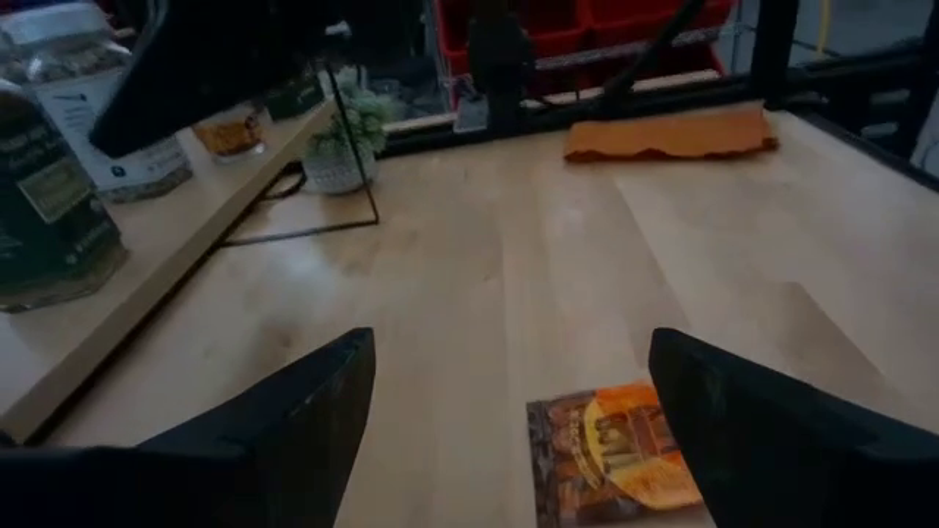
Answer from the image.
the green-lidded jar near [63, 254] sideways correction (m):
0.178 to the left
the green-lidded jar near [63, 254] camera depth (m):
0.192
